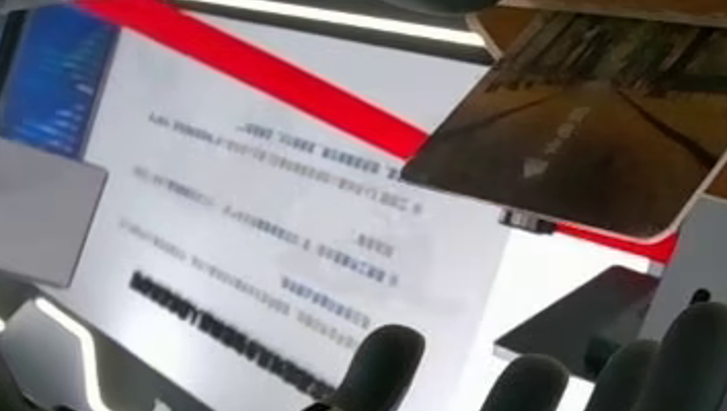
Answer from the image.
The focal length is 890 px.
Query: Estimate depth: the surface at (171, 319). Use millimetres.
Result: 4472 mm
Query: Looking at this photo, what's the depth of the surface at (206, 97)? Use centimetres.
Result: 468.1 cm
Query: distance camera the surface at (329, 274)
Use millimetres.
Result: 3773 mm
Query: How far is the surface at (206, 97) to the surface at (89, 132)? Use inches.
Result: 40.7 in
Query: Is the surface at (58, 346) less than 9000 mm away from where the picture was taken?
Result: yes
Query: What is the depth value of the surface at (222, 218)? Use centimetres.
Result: 435.2 cm
